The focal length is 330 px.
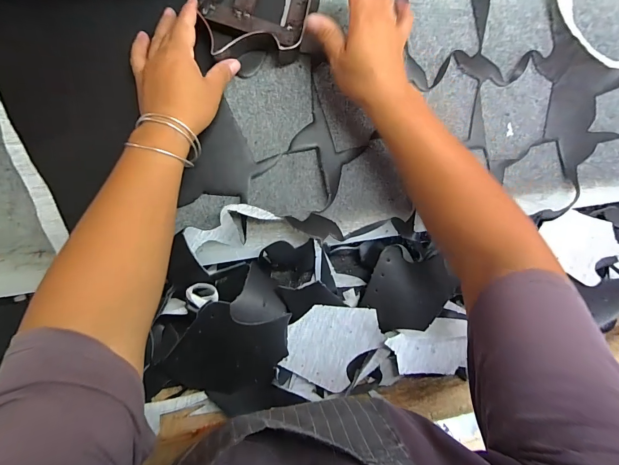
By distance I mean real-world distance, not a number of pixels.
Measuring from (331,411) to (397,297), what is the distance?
0.571 feet

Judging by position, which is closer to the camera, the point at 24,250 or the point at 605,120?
the point at 24,250

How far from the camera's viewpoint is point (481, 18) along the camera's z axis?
0.43 meters

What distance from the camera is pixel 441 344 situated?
0.43m

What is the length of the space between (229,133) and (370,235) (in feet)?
0.69

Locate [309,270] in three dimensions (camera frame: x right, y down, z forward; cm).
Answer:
(0.0, 4.9, 43.0)

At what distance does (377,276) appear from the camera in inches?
16.50

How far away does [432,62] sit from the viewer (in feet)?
1.40

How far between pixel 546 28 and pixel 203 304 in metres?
0.57

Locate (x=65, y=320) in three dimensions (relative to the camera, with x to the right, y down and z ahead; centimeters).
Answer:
(-17.9, 6.4, 24.2)

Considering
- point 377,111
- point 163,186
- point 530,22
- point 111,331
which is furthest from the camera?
point 530,22

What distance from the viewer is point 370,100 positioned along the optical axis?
0.34 metres

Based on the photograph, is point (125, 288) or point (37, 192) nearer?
point (125, 288)

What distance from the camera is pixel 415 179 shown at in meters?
0.35

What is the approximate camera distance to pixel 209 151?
38.4 centimetres

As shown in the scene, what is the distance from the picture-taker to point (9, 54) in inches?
14.06

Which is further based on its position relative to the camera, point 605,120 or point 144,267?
point 605,120

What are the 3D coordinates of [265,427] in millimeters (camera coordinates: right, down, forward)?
(-30, 134, 228)

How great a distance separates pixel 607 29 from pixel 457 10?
0.22 m

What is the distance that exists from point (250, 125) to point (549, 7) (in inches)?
17.36

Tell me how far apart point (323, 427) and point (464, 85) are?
17.04 inches

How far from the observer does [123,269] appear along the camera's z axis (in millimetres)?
268

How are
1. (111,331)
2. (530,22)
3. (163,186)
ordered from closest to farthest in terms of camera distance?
(111,331) < (163,186) < (530,22)
